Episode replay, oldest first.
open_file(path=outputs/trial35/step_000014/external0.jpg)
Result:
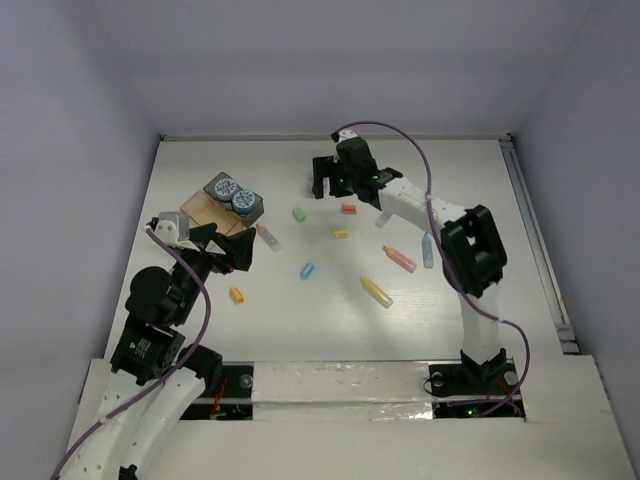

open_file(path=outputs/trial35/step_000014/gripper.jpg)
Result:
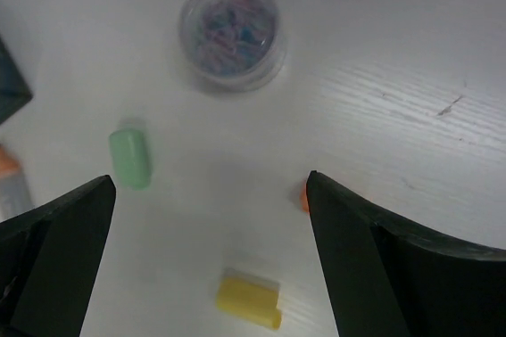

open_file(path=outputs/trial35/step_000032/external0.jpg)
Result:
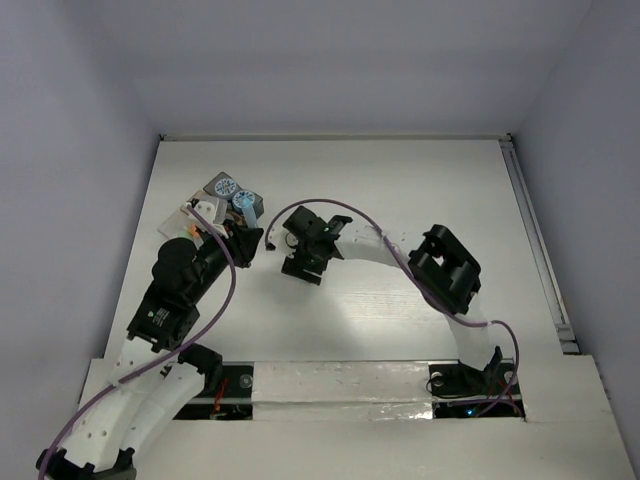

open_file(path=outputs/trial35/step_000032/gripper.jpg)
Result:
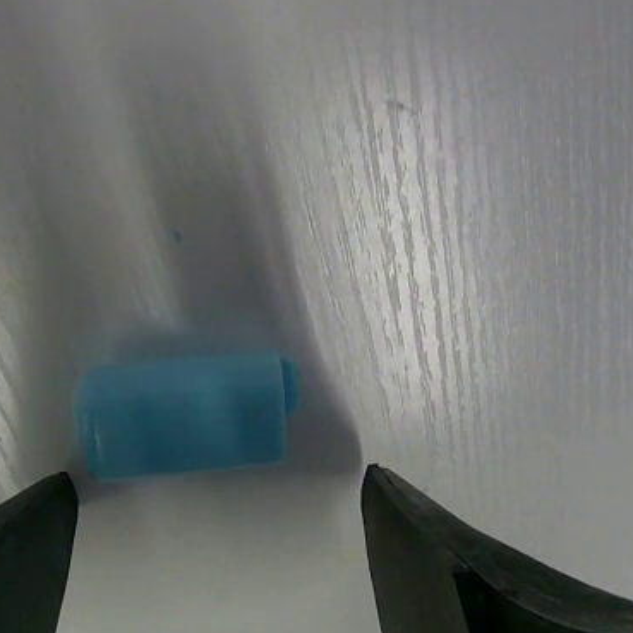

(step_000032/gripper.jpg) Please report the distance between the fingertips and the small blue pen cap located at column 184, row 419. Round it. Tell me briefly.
My estimate: 0.02 metres.
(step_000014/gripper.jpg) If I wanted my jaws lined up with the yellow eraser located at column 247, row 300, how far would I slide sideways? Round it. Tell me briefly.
Something like 0.02 metres to the right.
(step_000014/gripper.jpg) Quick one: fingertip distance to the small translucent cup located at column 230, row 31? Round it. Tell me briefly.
0.10 metres, roughly.
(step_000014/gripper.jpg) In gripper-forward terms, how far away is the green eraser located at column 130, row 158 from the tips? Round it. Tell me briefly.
Approximately 0.07 metres.
